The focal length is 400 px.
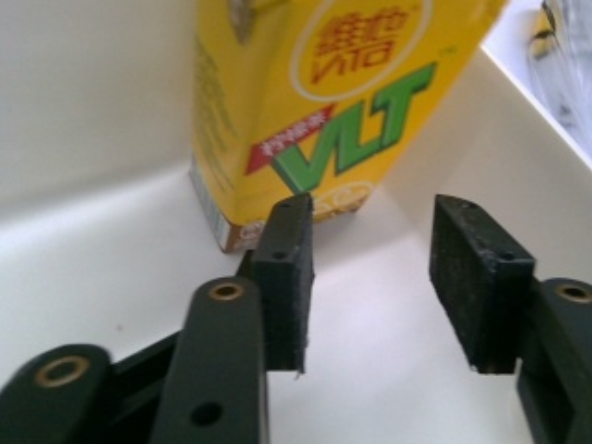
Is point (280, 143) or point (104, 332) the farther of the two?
point (104, 332)

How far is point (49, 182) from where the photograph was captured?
0.486 feet

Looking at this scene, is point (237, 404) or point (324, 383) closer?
point (237, 404)

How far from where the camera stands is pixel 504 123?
0.128 meters

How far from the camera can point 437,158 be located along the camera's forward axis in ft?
0.512

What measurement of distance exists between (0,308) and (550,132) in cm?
18.3

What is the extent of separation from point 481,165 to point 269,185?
7.8cm

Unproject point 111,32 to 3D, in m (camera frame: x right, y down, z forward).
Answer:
(-0.051, -0.053, 0.117)

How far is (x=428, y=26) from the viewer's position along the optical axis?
0.304 feet

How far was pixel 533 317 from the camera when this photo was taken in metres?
0.069

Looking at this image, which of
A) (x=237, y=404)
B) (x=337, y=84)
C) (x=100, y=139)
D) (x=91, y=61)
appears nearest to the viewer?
(x=237, y=404)

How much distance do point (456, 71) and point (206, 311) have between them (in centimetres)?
9.5

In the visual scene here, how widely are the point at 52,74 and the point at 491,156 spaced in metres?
0.139

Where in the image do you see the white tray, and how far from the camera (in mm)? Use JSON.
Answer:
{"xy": [52, 278], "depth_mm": 144}

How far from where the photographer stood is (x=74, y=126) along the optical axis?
0.136m

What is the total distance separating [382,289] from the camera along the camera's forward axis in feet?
0.549

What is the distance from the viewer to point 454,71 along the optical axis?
112 millimetres

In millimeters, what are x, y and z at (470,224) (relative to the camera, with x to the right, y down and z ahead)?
(37, 1, 83)

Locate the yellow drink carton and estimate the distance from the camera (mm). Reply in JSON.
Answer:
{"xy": [330, 111], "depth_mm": 107}
